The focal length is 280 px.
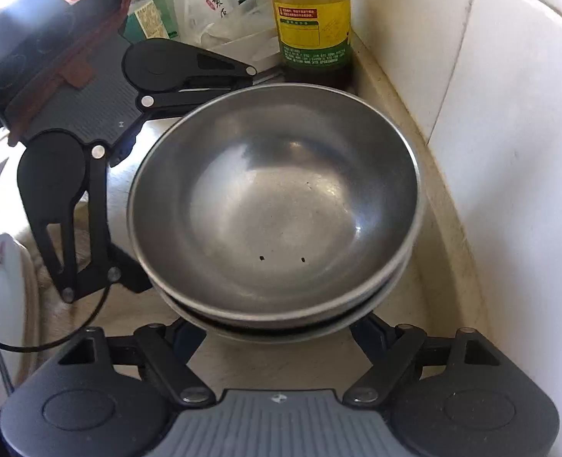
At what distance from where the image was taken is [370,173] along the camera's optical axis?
0.427ft

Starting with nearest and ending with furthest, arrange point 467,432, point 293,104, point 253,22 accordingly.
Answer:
point 467,432, point 293,104, point 253,22

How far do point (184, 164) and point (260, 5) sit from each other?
0.25 metres

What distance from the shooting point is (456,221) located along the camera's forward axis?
0.14 m

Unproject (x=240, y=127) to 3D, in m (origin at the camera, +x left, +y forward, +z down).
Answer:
(0.021, 0.139, -0.051)

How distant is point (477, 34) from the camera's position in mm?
86

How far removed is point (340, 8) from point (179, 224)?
8.08 inches

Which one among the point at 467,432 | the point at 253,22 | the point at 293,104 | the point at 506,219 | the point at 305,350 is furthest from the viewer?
the point at 253,22

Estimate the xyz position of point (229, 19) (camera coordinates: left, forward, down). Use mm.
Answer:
(56, 255, -234)

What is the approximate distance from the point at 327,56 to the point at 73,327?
0.31 m

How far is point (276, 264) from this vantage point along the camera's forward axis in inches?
5.11

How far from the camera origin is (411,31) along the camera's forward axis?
14.4 centimetres

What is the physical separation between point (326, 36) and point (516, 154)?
18.0 cm

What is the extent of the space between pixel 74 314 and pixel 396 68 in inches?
12.49

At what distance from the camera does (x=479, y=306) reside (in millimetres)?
120

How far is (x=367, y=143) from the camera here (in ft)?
0.42

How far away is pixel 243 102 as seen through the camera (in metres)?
0.13

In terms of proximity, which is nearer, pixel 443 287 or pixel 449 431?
pixel 449 431

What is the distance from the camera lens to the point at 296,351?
159 millimetres

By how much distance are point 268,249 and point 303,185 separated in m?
0.04

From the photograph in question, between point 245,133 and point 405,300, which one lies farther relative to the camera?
point 405,300

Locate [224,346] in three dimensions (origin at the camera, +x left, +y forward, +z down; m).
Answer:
(0.035, 0.164, 0.072)

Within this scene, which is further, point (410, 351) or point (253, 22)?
point (253, 22)
